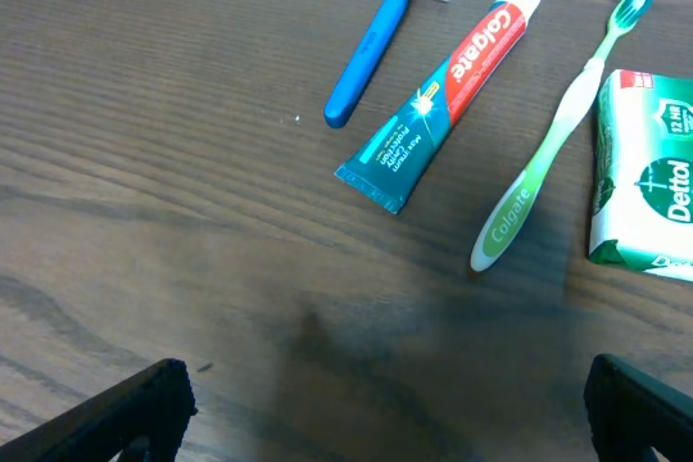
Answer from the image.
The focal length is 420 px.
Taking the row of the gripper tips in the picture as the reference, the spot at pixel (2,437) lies below it.
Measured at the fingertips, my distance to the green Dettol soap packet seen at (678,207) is 13 cm.
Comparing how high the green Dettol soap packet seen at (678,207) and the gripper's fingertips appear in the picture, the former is higher.
